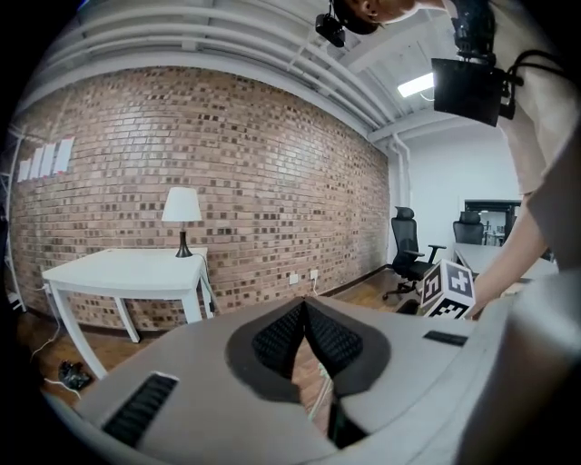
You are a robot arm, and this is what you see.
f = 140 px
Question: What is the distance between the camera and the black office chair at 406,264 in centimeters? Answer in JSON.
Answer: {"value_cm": 120.1}

